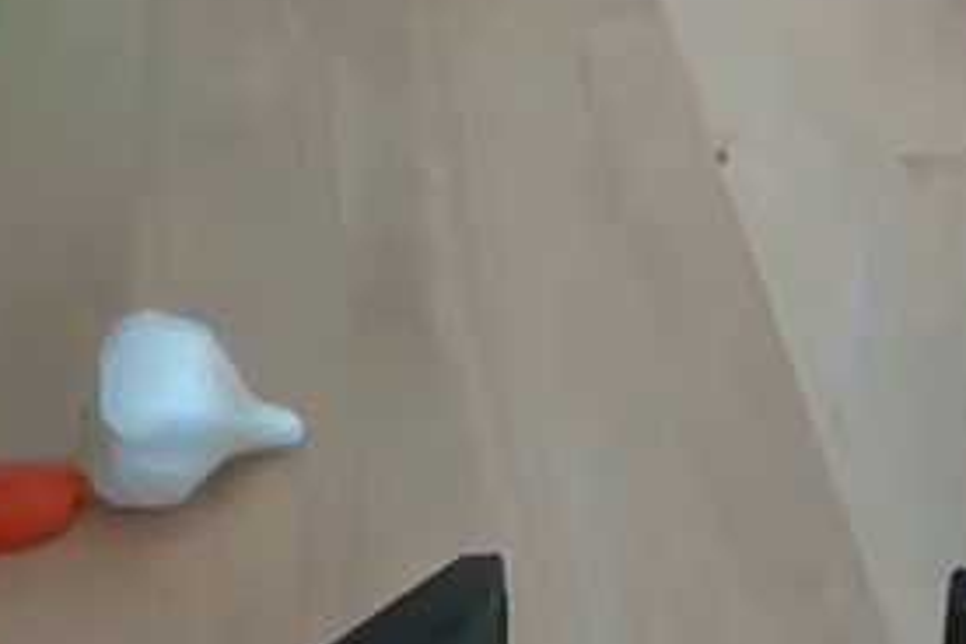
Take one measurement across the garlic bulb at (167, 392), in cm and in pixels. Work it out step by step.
Real size ≈ 3.3 cm
Edges: (129, 316), (208, 475)
Size in the image = √((208 - 129)² + (475 - 316)²) = 178 px
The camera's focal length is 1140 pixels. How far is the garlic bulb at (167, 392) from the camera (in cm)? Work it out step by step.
Depth = focal length · real size / size in the image = 1140 · 3.3 / 178 = 21.1 cm
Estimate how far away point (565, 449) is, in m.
0.23
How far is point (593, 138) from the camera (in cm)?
28.8
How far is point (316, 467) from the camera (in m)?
0.23
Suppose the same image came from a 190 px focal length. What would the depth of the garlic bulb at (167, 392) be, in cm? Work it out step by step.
Depth = focal length · real size / size in the image = 190 · 3.3 / 178 = 3.5 cm
